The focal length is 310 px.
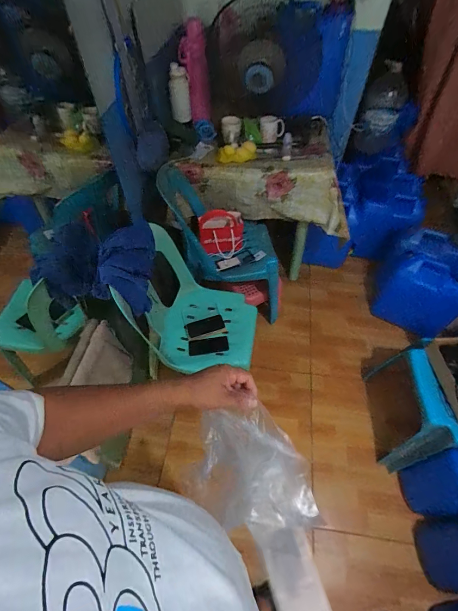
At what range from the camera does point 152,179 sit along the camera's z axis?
4.045 feet

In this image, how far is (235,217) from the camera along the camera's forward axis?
4.199ft

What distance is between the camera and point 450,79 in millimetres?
1717

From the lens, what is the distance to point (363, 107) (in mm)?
1542

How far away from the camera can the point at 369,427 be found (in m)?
1.273

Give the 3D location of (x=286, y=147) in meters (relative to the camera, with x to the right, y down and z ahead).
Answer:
(0.239, -0.652, 1.264)

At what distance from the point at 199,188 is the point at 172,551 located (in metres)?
1.230

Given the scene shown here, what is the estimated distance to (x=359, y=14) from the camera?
1266mm

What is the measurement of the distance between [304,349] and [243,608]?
1.281 metres

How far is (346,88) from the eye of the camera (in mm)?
1436

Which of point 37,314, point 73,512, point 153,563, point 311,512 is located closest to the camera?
point 73,512

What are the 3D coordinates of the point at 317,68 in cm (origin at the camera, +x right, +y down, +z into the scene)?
(36.2, -97.0, 125.3)

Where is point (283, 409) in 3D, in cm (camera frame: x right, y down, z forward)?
(24.1, 46.4, 136.2)

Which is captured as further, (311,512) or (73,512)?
(311,512)

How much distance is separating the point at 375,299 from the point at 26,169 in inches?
69.33

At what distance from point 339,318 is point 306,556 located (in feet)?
3.935

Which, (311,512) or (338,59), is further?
(338,59)

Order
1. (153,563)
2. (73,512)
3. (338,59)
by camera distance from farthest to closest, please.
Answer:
(338,59) → (153,563) → (73,512)

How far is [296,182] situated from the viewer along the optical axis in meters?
1.230

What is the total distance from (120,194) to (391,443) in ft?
4.667

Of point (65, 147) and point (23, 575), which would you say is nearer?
point (23, 575)

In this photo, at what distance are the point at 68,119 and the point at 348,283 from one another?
1.539m

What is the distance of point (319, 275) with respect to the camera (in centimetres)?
178.1
